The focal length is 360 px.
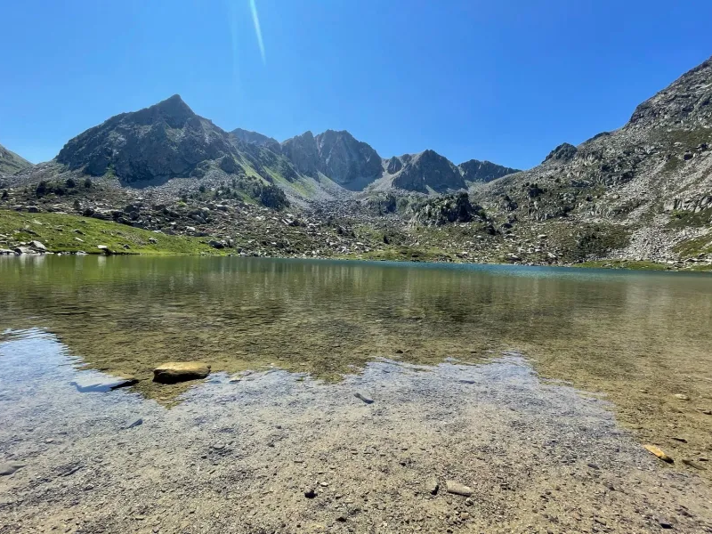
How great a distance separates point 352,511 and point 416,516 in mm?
1212

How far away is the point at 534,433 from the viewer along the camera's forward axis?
1038 cm

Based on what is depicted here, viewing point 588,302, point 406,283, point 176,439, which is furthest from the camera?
point 406,283

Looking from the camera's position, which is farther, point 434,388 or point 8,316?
point 8,316

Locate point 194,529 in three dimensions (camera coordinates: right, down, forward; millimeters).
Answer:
(-2793, 4550, 6162)

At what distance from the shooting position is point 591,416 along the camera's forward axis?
11645 mm

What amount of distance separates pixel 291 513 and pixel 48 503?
4.55 metres

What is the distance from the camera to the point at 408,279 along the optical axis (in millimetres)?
79205

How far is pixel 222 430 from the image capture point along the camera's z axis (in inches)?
391

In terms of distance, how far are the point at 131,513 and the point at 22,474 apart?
3.19 metres

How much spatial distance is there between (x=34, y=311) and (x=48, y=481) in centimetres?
2507

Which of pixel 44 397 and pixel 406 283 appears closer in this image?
pixel 44 397

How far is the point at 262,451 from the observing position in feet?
29.0

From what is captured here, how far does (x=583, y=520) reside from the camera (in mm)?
6769

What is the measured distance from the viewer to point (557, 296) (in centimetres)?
4932

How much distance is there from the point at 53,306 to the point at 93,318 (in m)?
6.79

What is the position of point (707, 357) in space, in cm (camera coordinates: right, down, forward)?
(1945, 505, 1993)

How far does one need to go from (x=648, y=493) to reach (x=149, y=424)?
40.4 feet

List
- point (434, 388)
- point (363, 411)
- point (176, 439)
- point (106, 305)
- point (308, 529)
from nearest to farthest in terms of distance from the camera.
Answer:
point (308, 529)
point (176, 439)
point (363, 411)
point (434, 388)
point (106, 305)

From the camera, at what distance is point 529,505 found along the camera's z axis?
7193 mm

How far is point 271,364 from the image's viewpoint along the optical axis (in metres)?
16.2

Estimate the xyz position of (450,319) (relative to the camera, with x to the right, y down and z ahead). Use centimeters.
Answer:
(785, 439, 2970)

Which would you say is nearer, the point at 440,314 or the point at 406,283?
the point at 440,314
